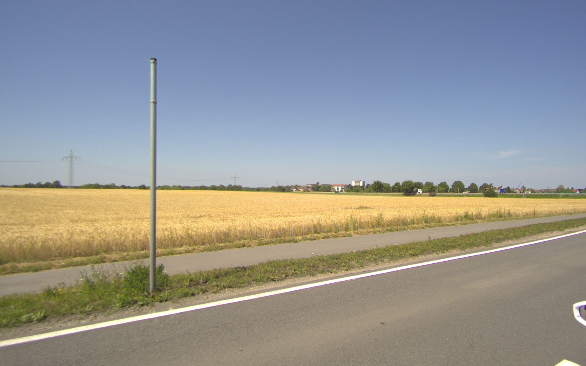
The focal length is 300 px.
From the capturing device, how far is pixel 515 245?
7.56 metres

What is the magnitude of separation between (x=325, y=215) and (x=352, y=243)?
4442mm

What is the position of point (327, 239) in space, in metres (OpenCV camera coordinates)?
(1.37, 2.14, 11.95)

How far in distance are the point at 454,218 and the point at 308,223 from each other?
11868mm

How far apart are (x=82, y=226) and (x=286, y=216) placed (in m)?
7.99

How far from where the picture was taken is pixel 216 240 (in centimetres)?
1169

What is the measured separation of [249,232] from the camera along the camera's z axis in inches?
500

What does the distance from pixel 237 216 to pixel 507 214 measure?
23150 mm

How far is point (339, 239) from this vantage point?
11.8 meters

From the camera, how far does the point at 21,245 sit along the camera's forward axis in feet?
28.5

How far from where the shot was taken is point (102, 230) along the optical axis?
10.2m

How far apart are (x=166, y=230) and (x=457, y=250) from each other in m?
9.24

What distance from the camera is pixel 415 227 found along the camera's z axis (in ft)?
52.8

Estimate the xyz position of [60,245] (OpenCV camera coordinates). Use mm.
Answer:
(-7138, 1864, 9327)

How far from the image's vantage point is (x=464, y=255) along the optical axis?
640 cm

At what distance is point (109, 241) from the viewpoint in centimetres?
1018

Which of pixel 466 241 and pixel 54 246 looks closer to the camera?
pixel 466 241

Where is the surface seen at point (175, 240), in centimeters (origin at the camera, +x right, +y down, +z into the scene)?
(-428, 204, 1102)

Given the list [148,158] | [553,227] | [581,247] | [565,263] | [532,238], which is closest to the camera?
[148,158]

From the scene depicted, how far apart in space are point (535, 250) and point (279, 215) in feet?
33.3

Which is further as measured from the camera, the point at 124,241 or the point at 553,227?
the point at 553,227

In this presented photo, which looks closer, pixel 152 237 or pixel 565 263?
pixel 565 263

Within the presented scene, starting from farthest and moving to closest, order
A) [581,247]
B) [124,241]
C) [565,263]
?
[124,241], [581,247], [565,263]
